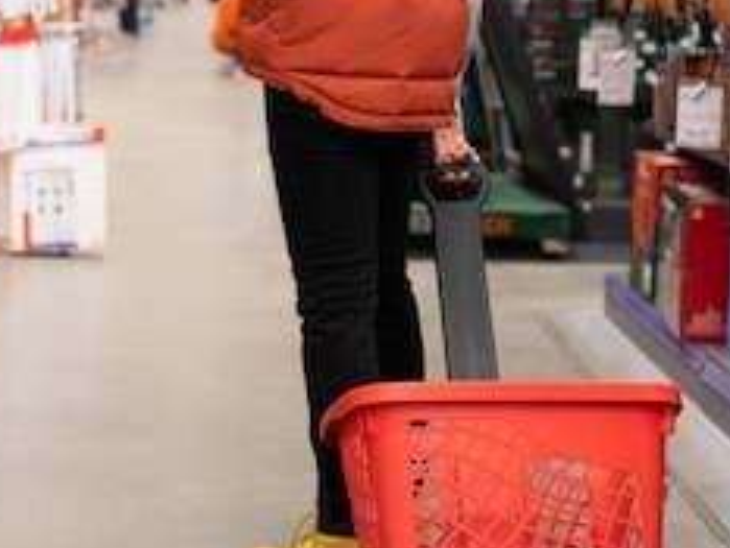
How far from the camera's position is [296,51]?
2.87 m

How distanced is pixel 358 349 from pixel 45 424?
1.48 meters

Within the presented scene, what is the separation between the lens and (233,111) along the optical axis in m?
12.3

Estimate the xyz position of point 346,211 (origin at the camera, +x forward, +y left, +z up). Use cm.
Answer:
(297, 3, 10)

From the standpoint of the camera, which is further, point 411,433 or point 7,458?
point 7,458

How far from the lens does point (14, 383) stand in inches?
183

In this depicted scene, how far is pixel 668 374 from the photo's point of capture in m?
4.85

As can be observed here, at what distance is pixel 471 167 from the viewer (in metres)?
3.15

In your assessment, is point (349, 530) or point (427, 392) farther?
point (349, 530)

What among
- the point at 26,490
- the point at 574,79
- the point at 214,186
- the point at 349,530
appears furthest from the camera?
the point at 214,186

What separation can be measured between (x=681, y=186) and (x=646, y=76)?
1.72m

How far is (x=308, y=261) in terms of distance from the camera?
300 cm

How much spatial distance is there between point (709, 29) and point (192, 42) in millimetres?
16297

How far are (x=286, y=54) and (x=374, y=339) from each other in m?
0.51

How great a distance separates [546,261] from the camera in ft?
22.0

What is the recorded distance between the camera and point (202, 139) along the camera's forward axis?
10.6 metres

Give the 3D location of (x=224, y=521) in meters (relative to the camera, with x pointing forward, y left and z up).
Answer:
(3.63, 0.27, -0.48)

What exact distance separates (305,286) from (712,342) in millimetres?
1987

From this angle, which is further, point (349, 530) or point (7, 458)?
point (7, 458)

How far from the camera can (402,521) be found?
2.67m

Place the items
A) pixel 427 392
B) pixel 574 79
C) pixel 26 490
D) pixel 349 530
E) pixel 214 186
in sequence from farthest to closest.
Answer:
pixel 214 186 > pixel 574 79 > pixel 26 490 > pixel 349 530 > pixel 427 392

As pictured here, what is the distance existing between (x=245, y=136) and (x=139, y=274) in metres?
4.60

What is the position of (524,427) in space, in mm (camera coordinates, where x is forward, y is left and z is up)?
(2690, -225, -216)
